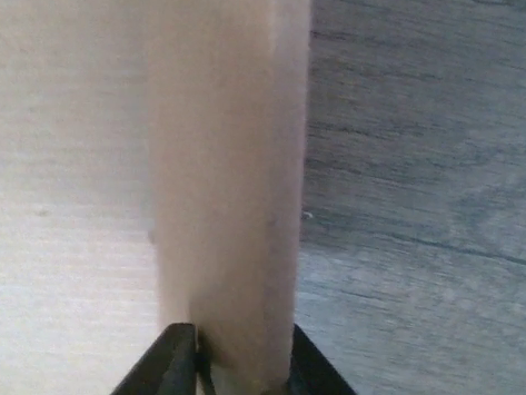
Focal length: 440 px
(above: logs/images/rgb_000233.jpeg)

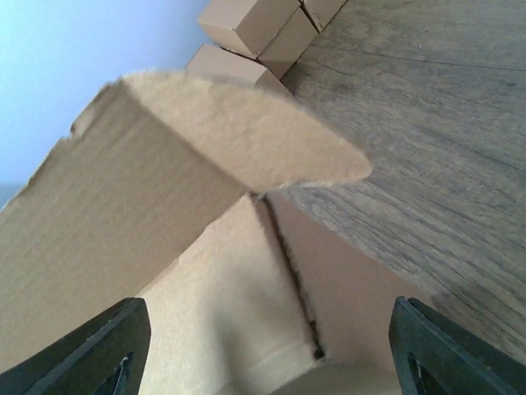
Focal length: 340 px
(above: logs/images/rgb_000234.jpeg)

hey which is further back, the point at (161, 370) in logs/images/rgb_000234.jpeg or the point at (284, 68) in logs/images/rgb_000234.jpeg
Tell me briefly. That's the point at (284, 68) in logs/images/rgb_000234.jpeg.
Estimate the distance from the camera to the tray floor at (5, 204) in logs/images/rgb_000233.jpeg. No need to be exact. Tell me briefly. It's 0.12 metres away.
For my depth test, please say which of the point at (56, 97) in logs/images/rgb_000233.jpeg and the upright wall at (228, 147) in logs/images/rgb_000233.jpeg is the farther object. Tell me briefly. It's the point at (56, 97) in logs/images/rgb_000233.jpeg.
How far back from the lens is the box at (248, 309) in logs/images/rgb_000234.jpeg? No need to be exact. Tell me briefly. The box at (248, 309) in logs/images/rgb_000234.jpeg sits about 0.10 metres away.
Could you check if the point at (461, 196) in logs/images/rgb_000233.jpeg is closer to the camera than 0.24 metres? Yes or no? yes
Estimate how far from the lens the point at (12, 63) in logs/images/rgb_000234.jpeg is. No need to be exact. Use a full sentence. The camera is 0.58 metres from the point at (12, 63) in logs/images/rgb_000234.jpeg.
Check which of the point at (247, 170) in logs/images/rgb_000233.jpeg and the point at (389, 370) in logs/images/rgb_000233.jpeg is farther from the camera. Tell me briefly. Looks like the point at (389, 370) in logs/images/rgb_000233.jpeg.
